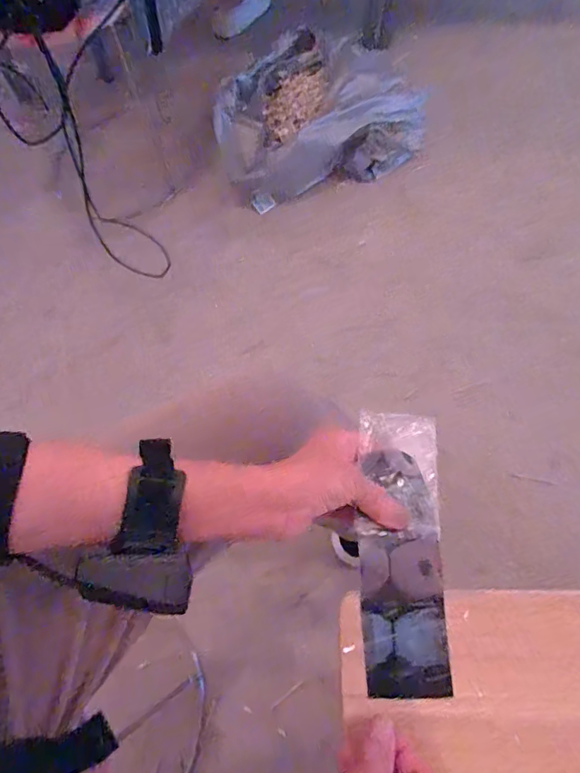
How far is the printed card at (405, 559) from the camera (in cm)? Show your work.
Opposite edges: (389, 450), (411, 699)
Physical size: about 19.3 cm
Size in pixels = sqrt((411 - 389)^2 + (699 - 450)^2) = 250 px
Focal length: about 490 px
Depth = focal length * physical size / size in pixels = 490 * 19.3 / 250 = 37.8 cm
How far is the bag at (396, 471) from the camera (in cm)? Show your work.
Opposite edges: (407, 413), (408, 537)
Physical size: about 10.2 cm
Size in pixels = sqrt((408 - 407)^2 + (537 - 413)^2) = 124 px
Depth = focal length * physical size / size in pixels = 490 * 10.2 / 124 = 40.3 cm
